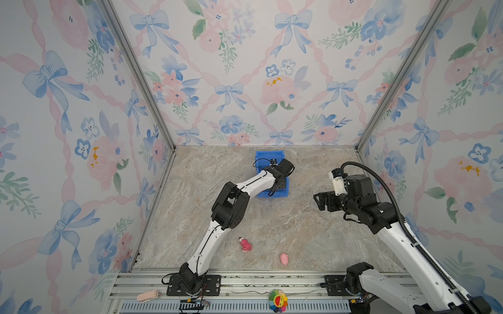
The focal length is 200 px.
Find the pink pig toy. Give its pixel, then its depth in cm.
(284, 257), 80.8 cm
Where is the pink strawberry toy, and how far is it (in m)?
(245, 246), 0.818 m
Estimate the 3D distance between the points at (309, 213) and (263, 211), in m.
0.22
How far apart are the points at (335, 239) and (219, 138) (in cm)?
84.0
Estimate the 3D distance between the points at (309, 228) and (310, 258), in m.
0.13
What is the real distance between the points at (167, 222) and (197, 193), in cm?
19.5
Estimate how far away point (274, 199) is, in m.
1.00
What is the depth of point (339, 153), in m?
1.19
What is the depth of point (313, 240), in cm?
87.1
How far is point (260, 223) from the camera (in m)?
0.92
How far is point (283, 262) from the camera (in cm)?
79.9
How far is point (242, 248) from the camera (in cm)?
82.7
